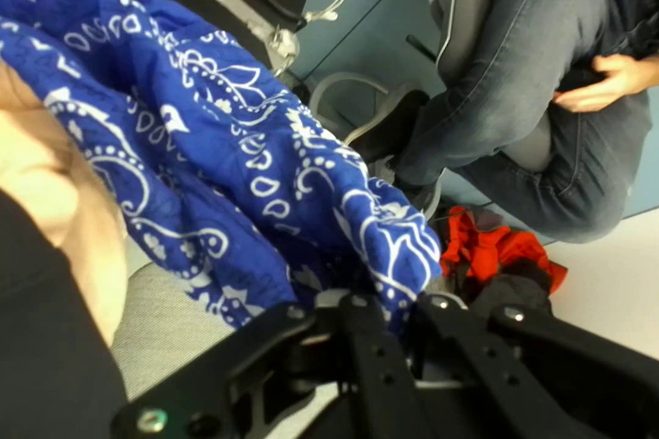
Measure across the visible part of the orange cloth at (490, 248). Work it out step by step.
Real size ≈ 36.8 cm
Edge pixels: (449, 240), (551, 261)
Size in pixels = √((551 − 449)² + (261 − 240)²) = 104 px
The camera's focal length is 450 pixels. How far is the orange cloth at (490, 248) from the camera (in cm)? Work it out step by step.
Depth = focal length × real size ÷ size in pixels = 450 × 36.8 ÷ 104 = 159.2 cm
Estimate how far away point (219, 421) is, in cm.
8.5
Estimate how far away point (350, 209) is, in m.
0.138
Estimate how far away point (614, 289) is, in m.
1.435
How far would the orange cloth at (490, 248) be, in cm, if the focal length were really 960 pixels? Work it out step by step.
Depth = focal length × real size ÷ size in pixels = 960 × 36.8 ÷ 104 = 339.7 cm
